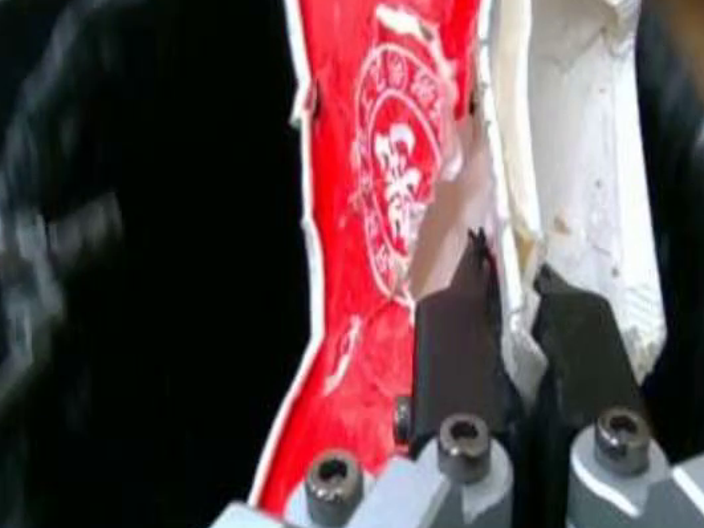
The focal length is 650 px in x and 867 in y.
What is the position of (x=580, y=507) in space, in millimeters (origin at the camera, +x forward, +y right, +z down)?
(90, 33, 27)

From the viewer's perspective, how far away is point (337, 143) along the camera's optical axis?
176 mm

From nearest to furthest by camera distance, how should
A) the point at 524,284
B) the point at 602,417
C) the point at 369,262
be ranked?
the point at 602,417
the point at 524,284
the point at 369,262

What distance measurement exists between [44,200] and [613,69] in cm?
20.3

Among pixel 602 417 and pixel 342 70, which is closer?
pixel 602 417

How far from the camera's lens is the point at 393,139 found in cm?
16.3

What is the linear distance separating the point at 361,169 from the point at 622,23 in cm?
7.0

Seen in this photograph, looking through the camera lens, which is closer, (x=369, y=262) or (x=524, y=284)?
(x=524, y=284)

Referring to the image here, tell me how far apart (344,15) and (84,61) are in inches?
4.87

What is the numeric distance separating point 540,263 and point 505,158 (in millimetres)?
17

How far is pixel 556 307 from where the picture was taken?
11.7cm

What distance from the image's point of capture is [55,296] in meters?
0.249

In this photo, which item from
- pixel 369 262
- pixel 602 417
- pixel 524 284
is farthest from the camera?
pixel 369 262

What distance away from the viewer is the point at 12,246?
240 millimetres

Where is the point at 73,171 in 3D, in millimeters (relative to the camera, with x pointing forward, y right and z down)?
(258, -102, -26)

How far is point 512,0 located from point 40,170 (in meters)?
0.188

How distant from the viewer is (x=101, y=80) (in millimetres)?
258

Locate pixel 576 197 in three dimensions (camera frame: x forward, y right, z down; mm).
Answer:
(142, 51, -11)

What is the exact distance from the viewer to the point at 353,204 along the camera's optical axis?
0.173 metres

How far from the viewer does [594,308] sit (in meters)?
0.116

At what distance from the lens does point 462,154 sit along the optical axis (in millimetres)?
146

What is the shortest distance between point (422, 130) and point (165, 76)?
15.5 cm
